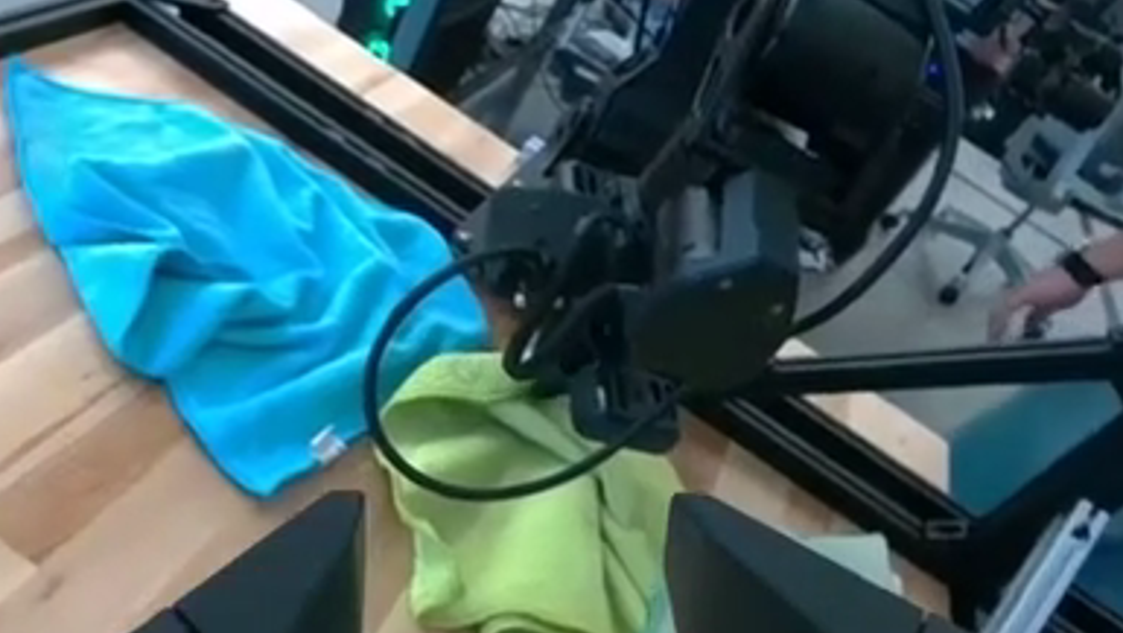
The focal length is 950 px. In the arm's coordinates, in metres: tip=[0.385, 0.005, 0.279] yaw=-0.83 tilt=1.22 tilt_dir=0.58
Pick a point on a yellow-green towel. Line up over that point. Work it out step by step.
Yellow-green towel: pixel (514, 529)
Going straight down, the gripper lands: below the picture
Error right in the picture: about 0.147 m
Error up in the picture: about 0.247 m
Picture right, in the arm's axes = (cos(yaw), sin(yaw)) = (cos(-0.83), sin(-0.83)) = (0.675, -0.738)
Picture up, in the arm's axes = (-sin(yaw), cos(yaw)) = (0.738, 0.675)
Move = error right * picture right + error up * picture up = 0.147 * (0.675, -0.738) + 0.247 * (0.738, 0.675) = (0.282, 0.058) m
Goal = tip + move = (0.385, 0.005) + (0.282, 0.058) = (0.667, 0.063) m
Distance to move = sqrt(0.282^2 + 0.058^2) = 0.288 m
Lined up before the move (within 0.02 m)? 0.288 >= 0.02, so no
